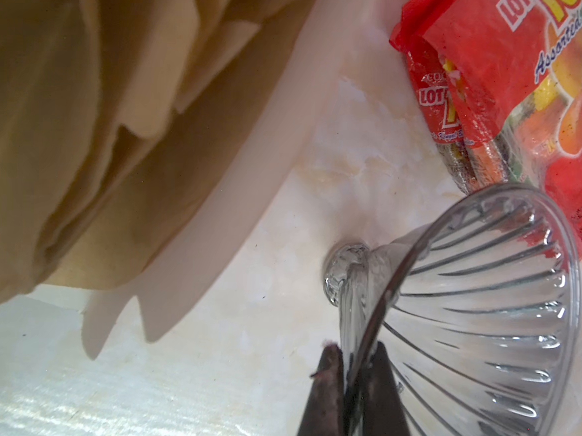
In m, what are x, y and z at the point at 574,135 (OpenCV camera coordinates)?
(0.153, -0.041, 0.154)

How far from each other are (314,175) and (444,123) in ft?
0.23

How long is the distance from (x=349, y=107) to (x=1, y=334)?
15.4 cm

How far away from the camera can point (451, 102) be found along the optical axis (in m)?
0.14

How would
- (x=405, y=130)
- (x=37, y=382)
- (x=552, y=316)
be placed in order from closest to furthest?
1. (x=552, y=316)
2. (x=37, y=382)
3. (x=405, y=130)

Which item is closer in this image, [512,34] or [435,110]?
[512,34]

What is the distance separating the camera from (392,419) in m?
0.07

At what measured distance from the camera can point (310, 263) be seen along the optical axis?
169 millimetres

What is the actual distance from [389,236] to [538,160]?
0.283ft

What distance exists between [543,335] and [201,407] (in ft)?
0.49

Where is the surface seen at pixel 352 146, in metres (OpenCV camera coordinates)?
(0.032, -0.034, 0.163)

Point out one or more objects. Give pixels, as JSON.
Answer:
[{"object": "dripper", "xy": [475, 332]}]

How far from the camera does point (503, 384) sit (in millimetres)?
130

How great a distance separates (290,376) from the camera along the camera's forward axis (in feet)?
0.58

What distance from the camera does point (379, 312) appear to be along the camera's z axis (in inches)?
3.20

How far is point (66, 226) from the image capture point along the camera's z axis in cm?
7.0

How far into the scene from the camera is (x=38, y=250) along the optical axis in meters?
0.07

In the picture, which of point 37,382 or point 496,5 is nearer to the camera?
point 496,5
